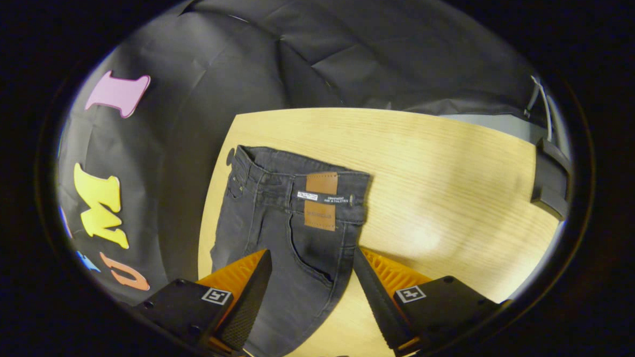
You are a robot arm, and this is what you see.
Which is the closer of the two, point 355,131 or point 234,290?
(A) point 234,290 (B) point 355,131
(A)
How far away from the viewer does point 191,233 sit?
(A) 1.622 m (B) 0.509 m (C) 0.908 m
(B)
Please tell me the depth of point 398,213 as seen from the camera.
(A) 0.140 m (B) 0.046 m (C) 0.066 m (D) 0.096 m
(A)
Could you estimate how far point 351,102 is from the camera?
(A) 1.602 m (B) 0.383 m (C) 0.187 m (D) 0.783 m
(D)
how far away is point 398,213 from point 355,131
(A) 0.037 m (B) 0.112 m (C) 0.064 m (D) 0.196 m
(B)
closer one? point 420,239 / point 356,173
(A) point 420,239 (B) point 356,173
(A)
